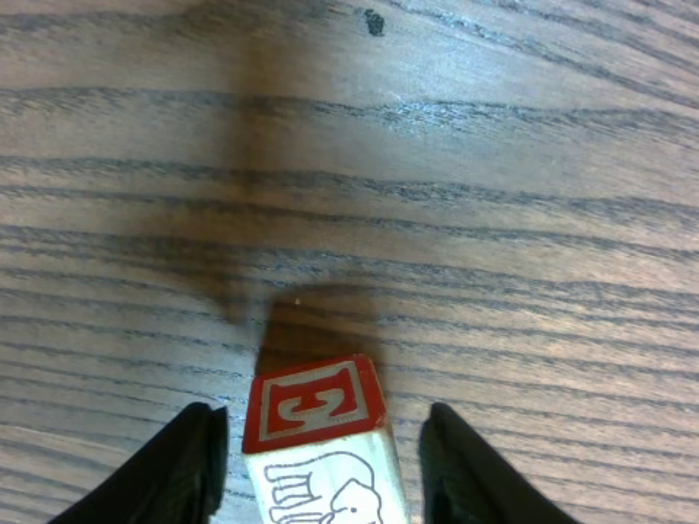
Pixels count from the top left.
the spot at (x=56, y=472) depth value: 121 mm.
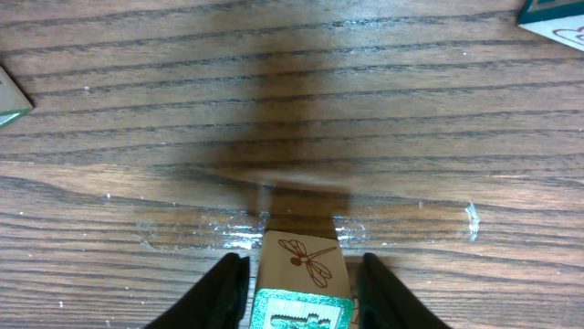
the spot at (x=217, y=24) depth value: 91 mm.
